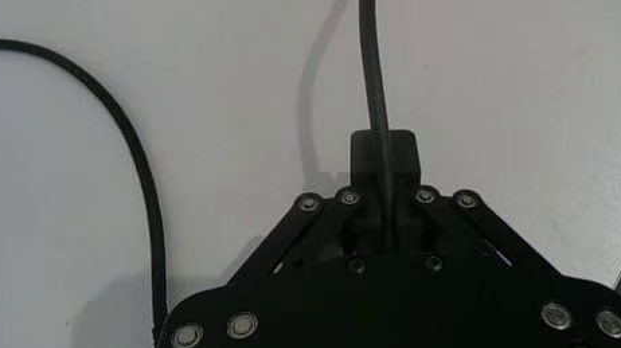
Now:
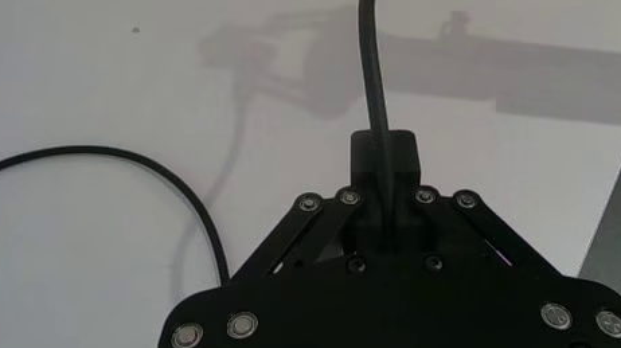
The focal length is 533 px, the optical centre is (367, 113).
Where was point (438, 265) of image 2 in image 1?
on the gripper
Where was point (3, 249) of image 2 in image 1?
out of view
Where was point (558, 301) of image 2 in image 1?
on the gripper
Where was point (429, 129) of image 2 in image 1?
out of view
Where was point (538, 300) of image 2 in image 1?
on the gripper
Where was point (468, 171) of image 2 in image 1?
[492, 27]
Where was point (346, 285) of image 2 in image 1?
on the gripper
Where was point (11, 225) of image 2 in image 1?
out of view
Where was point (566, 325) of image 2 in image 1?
on the gripper
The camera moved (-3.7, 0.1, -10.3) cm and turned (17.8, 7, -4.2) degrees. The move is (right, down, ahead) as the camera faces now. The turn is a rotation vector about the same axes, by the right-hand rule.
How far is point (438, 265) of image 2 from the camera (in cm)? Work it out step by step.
In image 1: it moves with the camera, so can't triangulate
Estimated depth ≈ 11.3 cm
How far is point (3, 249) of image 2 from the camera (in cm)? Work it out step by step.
In image 1: out of view, so can't triangulate
Estimated depth ≈ 28.5 cm
